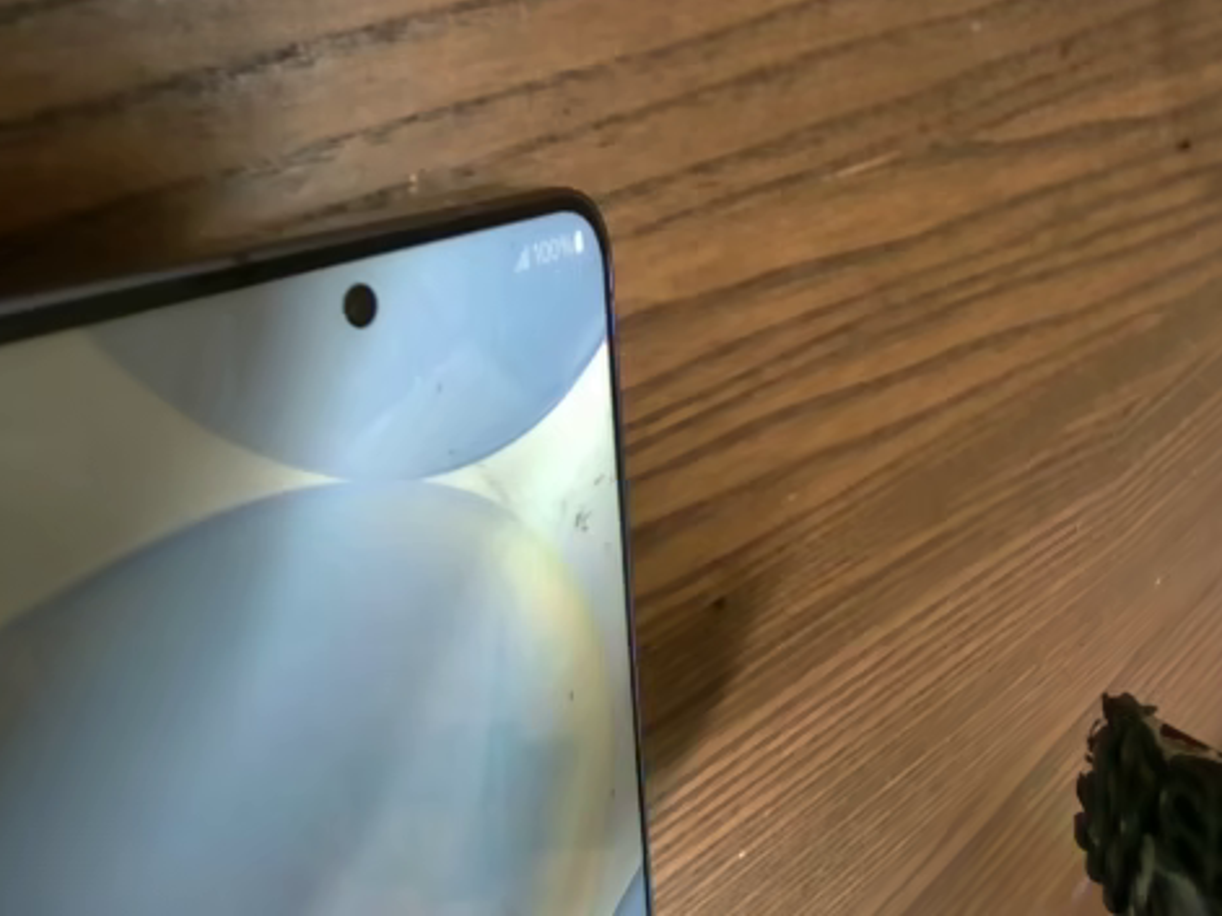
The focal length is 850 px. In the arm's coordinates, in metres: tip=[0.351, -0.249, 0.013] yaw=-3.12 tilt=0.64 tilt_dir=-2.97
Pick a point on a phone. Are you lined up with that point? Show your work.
Phone: pixel (250, 629)
Where the gripper would land, going straight down: (582, 644)
Offset right in the image ~ -0.039 m
Offset up in the image ~ 0.018 m
Image right, in the arm's axes = (cos(yaw), sin(yaw)) = (cos(-3.12), sin(-3.12)) = (-1.000, -0.022)
Image up, in the arm's axes = (-sin(yaw), cos(yaw)) = (0.022, -1.000)
Move = offset right * image right + offset up * image up = -0.039 * (-1.000, -0.022) + 0.018 * (0.022, -1.000) = (0.039, -0.017) m
Target = tip + move = (0.351, -0.249) + (0.039, -0.017) = (0.390, -0.266) m
Length of the move = sqrt(0.039**2 + (-0.017)**2) = 0.043 m
Lined up (within 0.02 m)? 0.043 >= 0.02, so no
